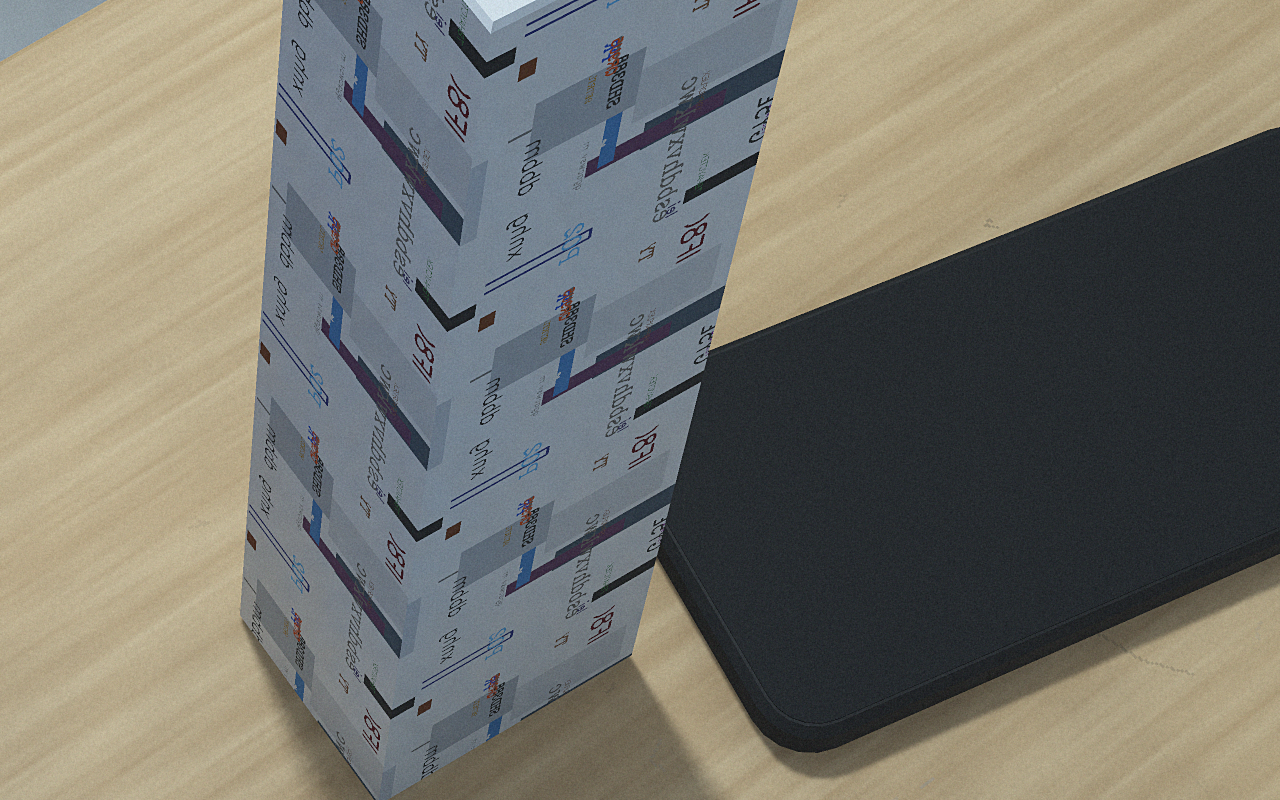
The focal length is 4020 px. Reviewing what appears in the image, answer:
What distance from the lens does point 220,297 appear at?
0.675 m

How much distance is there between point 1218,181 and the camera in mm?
702

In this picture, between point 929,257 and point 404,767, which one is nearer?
point 404,767

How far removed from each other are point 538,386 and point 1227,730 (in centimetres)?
16.8

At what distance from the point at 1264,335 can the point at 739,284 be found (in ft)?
0.296

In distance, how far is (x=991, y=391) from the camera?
67.4cm

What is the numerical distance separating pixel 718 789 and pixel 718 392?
6.9cm

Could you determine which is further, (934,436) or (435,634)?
(934,436)

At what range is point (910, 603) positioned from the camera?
651 millimetres

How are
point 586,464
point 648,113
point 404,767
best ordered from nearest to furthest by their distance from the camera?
point 648,113
point 586,464
point 404,767

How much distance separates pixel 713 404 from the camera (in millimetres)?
666

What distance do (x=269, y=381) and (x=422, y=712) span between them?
0.063 m

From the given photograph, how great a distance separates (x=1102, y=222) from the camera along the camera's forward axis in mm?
694

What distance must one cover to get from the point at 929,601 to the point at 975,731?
22 millimetres

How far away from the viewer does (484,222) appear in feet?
1.612

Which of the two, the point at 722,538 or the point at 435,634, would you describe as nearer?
the point at 435,634

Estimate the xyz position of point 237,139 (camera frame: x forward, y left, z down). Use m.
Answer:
(0.692, 0.069, -0.045)

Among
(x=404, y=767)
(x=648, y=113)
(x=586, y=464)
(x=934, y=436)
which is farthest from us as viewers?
(x=934, y=436)

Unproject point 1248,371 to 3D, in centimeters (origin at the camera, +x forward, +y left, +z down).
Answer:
(68.2, -10.3, -0.5)

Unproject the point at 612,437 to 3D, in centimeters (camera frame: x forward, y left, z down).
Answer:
(57.1, 0.4, 0.5)

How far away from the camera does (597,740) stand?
641 millimetres

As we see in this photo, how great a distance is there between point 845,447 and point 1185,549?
0.059 m

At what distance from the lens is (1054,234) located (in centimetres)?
69.2
